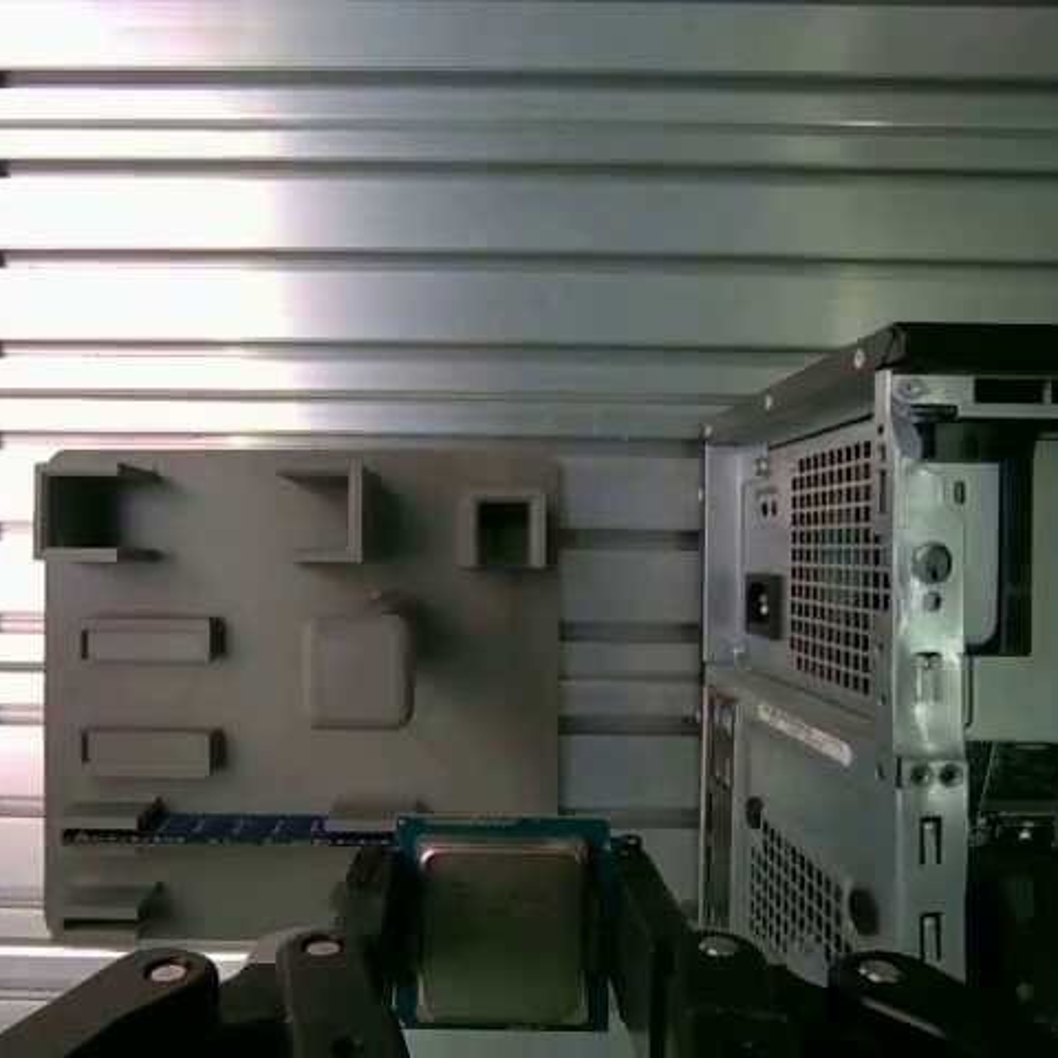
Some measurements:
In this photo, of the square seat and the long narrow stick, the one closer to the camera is the square seat.
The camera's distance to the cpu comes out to 15 centimeters.
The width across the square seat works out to 3 centimeters.
